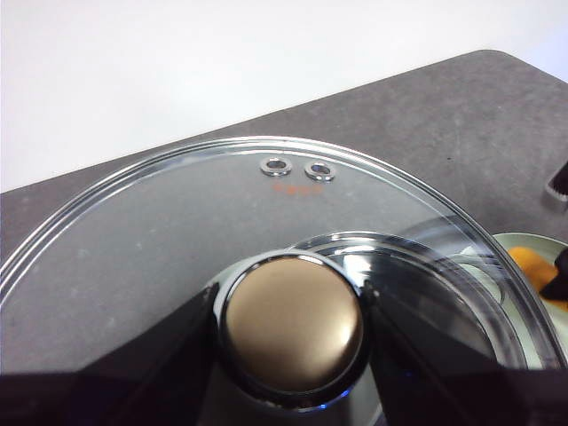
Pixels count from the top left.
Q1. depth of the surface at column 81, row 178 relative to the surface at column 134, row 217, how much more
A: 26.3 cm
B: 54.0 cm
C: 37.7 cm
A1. B

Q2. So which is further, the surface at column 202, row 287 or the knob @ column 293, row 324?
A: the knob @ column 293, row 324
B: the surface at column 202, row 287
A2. B

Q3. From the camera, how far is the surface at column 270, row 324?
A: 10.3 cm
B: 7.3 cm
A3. A

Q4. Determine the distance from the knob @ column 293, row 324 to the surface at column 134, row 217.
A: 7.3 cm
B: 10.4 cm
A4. B

